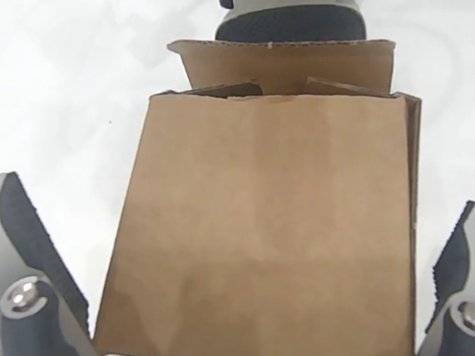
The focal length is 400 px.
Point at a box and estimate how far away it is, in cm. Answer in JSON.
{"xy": [264, 243], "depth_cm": 10.3}
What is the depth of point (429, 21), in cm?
22.7
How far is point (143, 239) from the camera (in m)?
0.11
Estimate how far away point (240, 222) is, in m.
0.11
